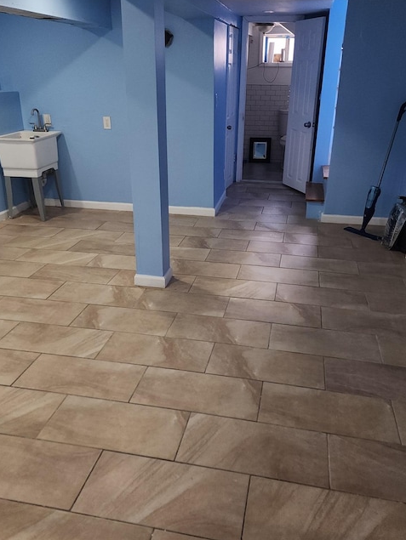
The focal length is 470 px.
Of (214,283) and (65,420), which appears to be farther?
(214,283)

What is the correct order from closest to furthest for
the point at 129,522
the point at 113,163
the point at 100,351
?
the point at 129,522
the point at 100,351
the point at 113,163

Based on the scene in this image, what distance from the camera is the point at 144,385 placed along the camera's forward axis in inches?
101

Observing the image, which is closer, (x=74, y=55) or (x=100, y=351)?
(x=100, y=351)

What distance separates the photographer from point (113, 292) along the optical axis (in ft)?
11.9

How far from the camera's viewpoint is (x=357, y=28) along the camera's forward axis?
15.0 feet

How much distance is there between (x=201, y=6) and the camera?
3.93 meters

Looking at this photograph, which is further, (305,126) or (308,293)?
(305,126)

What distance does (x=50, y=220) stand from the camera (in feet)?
17.3

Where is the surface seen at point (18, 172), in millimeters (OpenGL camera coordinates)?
(-1962, 1040, -4989)

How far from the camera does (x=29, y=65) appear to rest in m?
5.13

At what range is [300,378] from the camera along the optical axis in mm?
2629

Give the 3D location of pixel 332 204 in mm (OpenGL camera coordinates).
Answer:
(1462, 741, -5271)

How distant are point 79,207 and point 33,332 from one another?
299 cm

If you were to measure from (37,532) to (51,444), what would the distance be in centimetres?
46

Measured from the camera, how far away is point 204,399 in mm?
2469

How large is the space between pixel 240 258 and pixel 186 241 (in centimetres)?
69

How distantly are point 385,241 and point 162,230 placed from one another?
90.9 inches

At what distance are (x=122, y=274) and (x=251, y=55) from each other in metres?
5.90

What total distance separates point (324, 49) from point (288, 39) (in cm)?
275

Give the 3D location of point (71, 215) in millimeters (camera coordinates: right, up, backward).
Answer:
(-1539, 636, -5473)

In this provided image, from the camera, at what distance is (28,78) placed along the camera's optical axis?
5.19 m

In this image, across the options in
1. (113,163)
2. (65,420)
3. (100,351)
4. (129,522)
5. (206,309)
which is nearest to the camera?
(129,522)
